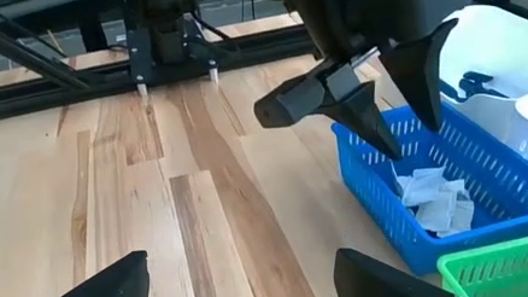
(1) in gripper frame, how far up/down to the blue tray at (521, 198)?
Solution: down by 50 mm
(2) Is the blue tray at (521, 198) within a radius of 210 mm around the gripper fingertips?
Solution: nope
